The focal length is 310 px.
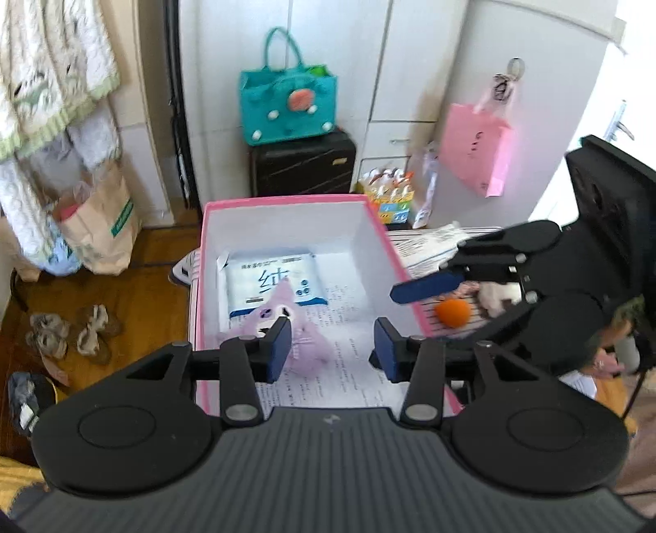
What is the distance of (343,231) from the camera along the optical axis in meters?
0.42

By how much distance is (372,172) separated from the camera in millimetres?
1368

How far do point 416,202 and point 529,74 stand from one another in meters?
0.82

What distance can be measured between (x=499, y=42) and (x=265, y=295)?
1.15 m

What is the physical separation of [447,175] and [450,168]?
0.17m

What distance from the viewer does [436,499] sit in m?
0.04

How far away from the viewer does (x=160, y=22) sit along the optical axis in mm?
790

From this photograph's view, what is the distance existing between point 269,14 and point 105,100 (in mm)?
635

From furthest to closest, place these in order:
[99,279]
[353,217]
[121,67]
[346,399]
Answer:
[99,279] > [121,67] > [353,217] > [346,399]

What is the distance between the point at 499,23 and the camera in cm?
75.3

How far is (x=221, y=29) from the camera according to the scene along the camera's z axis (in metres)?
0.71

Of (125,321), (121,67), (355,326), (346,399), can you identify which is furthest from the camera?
(125,321)

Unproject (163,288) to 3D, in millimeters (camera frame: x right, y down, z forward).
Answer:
(-683, 143, 1116)

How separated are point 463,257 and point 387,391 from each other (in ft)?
0.64

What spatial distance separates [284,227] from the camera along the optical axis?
0.40m

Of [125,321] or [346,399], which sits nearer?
[346,399]

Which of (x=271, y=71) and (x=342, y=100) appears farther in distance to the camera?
(x=342, y=100)

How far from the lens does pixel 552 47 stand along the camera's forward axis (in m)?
0.58

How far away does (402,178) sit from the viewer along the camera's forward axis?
1.35 meters

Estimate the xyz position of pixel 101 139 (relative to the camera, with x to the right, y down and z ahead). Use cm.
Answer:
(-82.8, -41.1, 82.1)

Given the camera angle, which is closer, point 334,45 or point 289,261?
point 289,261

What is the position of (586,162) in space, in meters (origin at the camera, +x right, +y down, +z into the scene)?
(0.144, -0.051, 0.122)

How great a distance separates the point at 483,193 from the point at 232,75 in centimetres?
93.9
